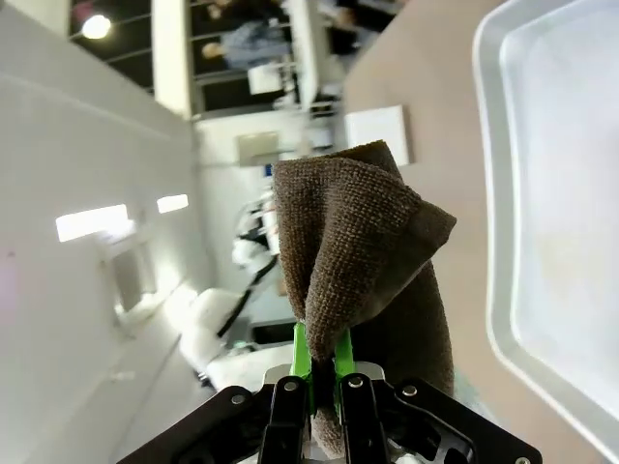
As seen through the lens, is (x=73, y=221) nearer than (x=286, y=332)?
Yes

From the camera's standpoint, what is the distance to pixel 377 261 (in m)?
0.119

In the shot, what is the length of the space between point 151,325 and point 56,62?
8.303 feet

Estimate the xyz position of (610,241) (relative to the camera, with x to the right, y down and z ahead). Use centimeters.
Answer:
(22.8, 0.2, 19.9)

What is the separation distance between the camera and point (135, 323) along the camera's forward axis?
287.6cm

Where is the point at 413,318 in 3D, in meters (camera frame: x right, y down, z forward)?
(0.044, 0.034, 0.144)

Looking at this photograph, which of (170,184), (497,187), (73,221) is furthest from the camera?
(170,184)

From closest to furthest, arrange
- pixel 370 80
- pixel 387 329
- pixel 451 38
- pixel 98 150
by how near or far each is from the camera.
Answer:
pixel 387 329
pixel 451 38
pixel 370 80
pixel 98 150

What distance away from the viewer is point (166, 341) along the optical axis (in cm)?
346.1

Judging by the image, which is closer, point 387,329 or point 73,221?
point 387,329

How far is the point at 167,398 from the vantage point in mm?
3116

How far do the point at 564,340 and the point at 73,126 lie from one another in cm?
301.7

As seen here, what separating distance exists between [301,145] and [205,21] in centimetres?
269.3

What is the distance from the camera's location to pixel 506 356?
32.1 cm

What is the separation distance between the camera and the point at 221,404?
9.5 cm

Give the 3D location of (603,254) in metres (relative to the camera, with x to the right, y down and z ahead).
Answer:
(0.228, 0.013, 0.208)

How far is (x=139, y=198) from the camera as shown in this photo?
3.377 metres

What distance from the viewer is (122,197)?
2.999 meters

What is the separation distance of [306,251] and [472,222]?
1.178ft

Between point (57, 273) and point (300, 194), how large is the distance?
2426 millimetres

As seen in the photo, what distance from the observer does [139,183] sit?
135.32 inches

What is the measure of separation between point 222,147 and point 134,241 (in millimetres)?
2897

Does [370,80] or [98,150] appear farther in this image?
[98,150]
